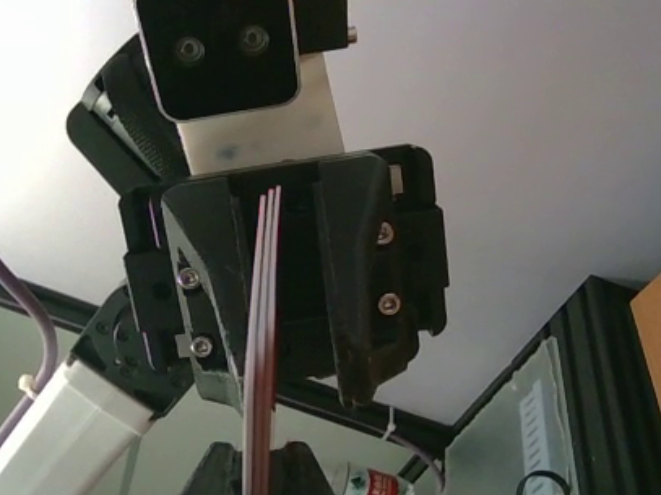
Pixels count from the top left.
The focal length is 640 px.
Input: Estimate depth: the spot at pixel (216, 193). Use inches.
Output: ~6.7in
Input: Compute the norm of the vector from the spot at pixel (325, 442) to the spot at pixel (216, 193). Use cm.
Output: ~70.3cm
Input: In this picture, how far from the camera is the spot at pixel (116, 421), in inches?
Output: ~12.3in
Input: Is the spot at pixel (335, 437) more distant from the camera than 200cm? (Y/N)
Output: N
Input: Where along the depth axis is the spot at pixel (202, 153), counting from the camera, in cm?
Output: ~20.4cm
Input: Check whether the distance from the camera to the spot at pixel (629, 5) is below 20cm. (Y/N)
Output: N
